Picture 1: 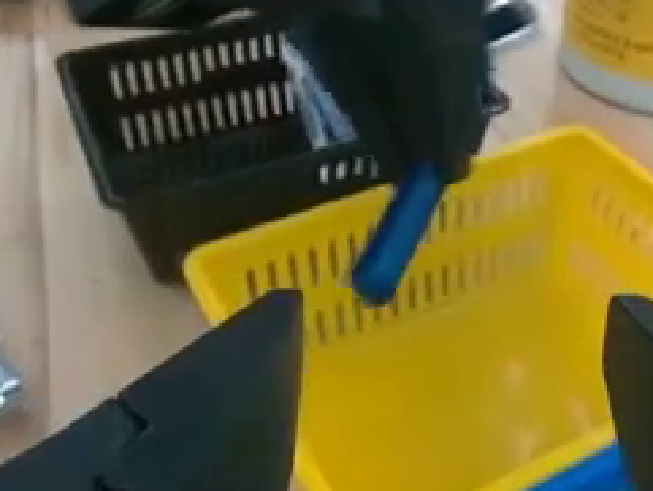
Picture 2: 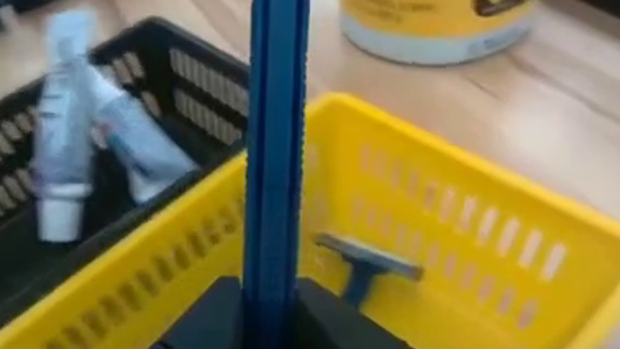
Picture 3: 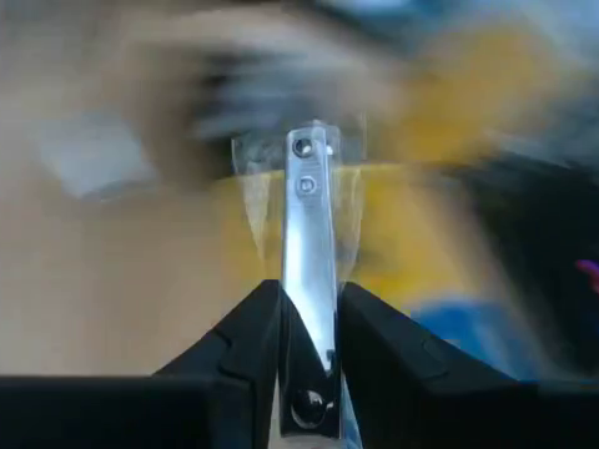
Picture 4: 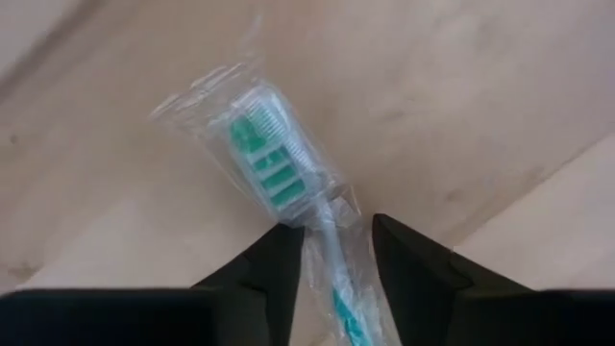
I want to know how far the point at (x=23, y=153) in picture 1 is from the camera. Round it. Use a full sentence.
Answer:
The distance from the camera to the point at (x=23, y=153) in picture 1 is 41 centimetres.
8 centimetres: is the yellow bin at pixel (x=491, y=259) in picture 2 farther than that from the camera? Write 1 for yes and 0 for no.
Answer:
1
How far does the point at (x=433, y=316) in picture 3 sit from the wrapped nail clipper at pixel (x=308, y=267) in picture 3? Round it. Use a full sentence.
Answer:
Measured in 3D, the distance from the wrapped nail clipper at pixel (x=308, y=267) in picture 3 to the point at (x=433, y=316) in picture 3 is 24 centimetres.
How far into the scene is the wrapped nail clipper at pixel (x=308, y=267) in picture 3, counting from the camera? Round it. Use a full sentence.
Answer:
The distance from the camera to the wrapped nail clipper at pixel (x=308, y=267) in picture 3 is 10 centimetres.
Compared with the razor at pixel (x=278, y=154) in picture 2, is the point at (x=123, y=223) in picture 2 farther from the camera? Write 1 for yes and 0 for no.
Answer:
1
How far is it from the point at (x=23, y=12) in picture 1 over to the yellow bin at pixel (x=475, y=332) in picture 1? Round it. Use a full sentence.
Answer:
The estimated distance from the yellow bin at pixel (x=475, y=332) in picture 1 to the point at (x=23, y=12) in picture 1 is 35 centimetres.
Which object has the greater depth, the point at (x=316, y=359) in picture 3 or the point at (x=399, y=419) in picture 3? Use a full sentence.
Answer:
Depth comparison of the point at (x=316, y=359) in picture 3 and the point at (x=399, y=419) in picture 3: the farther is the point at (x=316, y=359) in picture 3.
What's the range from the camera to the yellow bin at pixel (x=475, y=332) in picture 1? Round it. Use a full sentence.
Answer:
Looking through the camera, the yellow bin at pixel (x=475, y=332) in picture 1 is about 31 centimetres away.
